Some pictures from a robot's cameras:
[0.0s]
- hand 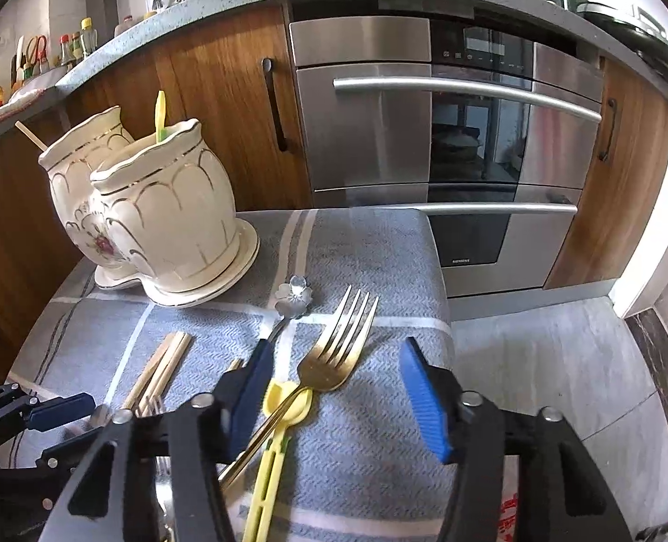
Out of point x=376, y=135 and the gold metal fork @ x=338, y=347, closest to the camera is the gold metal fork @ x=338, y=347.
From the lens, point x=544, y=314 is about 27.8 in away.
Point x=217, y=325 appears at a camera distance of 7.1 in.
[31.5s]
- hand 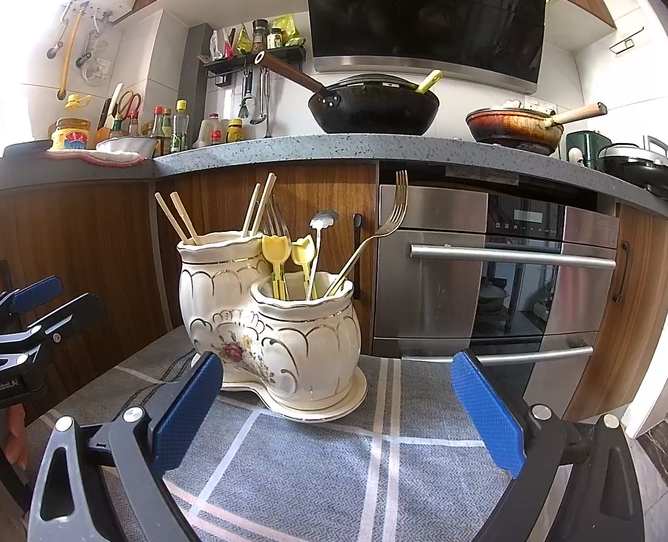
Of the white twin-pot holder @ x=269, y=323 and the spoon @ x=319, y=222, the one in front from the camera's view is the white twin-pot holder.
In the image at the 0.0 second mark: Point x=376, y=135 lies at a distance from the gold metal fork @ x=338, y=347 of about 14.4 in.
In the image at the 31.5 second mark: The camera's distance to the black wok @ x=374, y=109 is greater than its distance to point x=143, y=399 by 14.3 in.
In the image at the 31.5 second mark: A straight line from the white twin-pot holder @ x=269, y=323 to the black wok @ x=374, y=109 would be 23.1 in long.
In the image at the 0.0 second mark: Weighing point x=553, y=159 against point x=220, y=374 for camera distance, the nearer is point x=220, y=374.
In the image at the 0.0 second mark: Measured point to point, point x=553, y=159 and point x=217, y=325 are 24.1 in apart.
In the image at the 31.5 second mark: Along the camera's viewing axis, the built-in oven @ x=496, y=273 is 19.0 in out.
